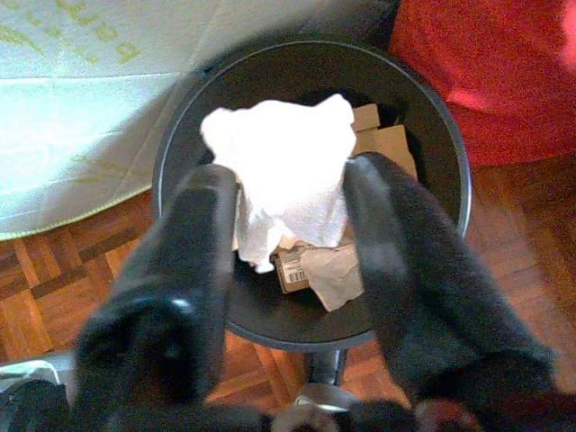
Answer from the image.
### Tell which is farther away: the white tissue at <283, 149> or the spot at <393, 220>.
The white tissue at <283, 149>

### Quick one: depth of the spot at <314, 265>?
Around 413 millimeters

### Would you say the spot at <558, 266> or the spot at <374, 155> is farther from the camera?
The spot at <558, 266>

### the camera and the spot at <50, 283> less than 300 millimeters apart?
No

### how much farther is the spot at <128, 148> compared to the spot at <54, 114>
Around 116 millimeters

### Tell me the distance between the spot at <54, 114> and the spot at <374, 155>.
Around 301 millimeters

